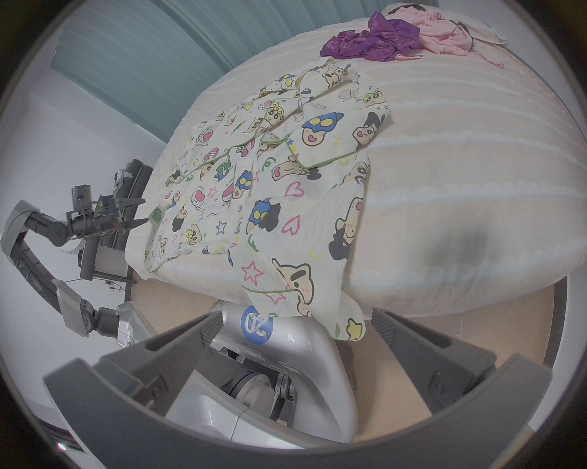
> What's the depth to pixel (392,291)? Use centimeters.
12 cm
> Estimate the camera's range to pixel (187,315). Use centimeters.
81 cm
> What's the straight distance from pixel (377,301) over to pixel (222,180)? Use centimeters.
29 cm
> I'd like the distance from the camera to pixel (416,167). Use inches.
5 in
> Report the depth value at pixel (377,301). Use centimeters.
13 cm
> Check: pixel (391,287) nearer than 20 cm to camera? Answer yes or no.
yes
